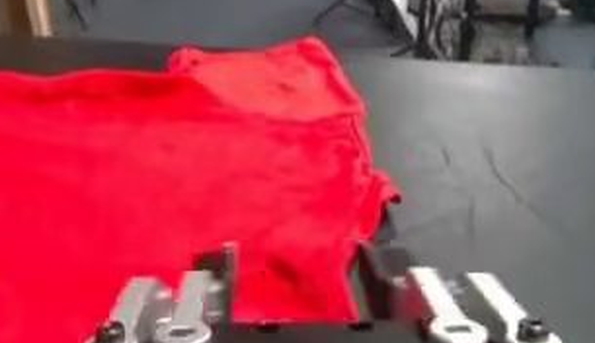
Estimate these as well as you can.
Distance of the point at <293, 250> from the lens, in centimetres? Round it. About 32 centimetres.
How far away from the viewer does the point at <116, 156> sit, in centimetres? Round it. About 41 centimetres.
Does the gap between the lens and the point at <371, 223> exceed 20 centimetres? Yes.
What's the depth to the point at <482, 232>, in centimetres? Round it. About 36 centimetres.
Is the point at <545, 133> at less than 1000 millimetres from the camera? Yes.
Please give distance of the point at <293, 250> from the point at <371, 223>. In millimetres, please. About 54 millimetres.
